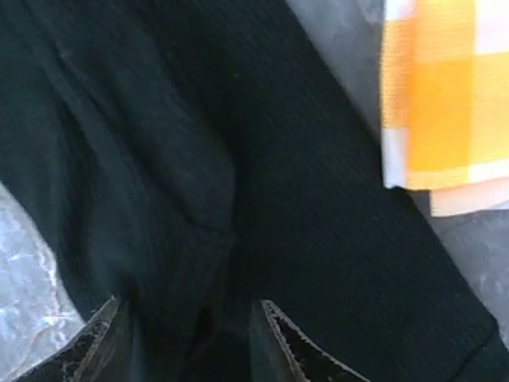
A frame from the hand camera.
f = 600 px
Whether the black cloth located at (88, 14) is to the gripper's right.
Answer:
No.
In the direction the fingers point, how far is the black cloth ahead of the jaws? Tell me briefly.
Answer:
3.9 cm along the approach axis.
